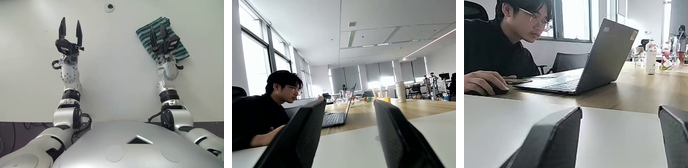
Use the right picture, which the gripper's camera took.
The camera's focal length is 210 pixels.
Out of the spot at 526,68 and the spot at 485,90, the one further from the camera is the spot at 526,68.
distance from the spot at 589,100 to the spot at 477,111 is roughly 25.9 cm
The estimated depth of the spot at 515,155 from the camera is 6.5 cm.
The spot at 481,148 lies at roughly 31.7 cm from the camera.
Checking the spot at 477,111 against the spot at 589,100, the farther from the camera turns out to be the spot at 589,100.
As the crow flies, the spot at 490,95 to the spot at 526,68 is 43.8 cm.
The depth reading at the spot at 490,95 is 64.8 cm.
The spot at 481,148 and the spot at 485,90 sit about 35.7 cm from each other.
